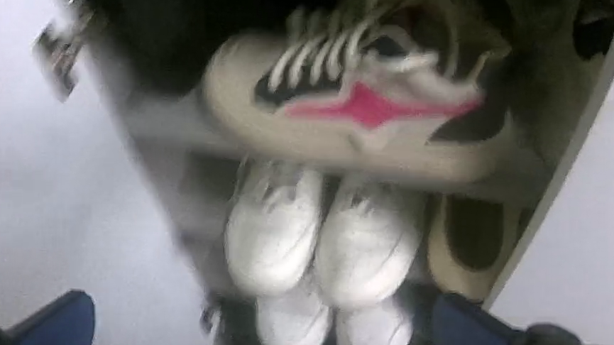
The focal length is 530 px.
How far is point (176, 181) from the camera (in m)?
0.610
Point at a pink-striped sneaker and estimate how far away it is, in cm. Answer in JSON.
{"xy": [393, 88], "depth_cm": 34.7}
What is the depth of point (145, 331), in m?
0.605
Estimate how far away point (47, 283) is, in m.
0.414
